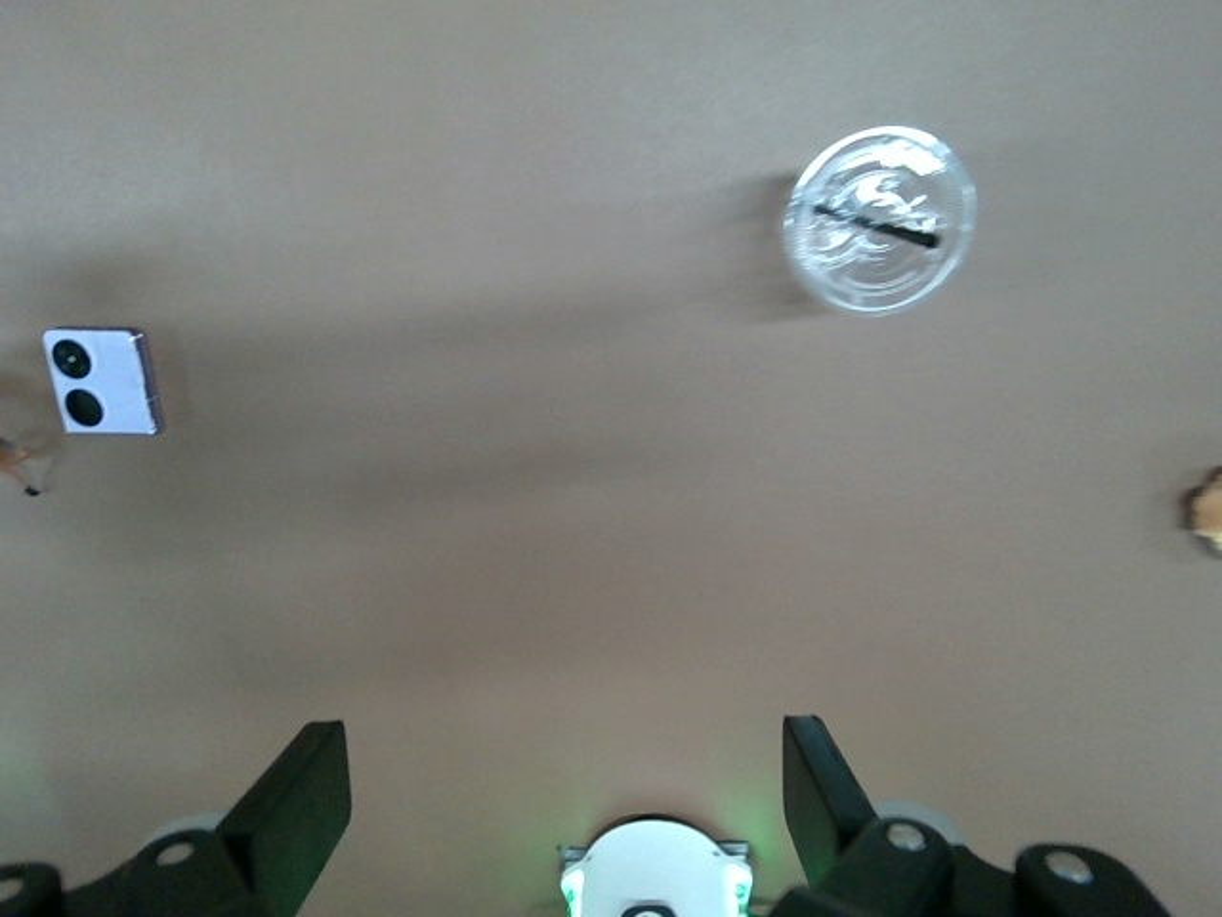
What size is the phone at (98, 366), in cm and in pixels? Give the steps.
Physical size ≈ 8.6 cm
Endpoints: (90, 328), (114, 434)
Size in the image = √((114 - 90)² + (434 - 328)²) = 109 px
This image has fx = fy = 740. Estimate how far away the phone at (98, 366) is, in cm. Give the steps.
Distance = focal length · physical size / size in the image = 740 · 8.6 / 109 = 58.4 cm
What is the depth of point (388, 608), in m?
0.663
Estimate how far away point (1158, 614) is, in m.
0.618
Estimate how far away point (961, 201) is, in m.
0.391
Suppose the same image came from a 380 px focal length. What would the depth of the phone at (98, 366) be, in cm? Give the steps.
Distance = focal length · physical size / size in the image = 380 · 8.6 / 109 = 30.0 cm
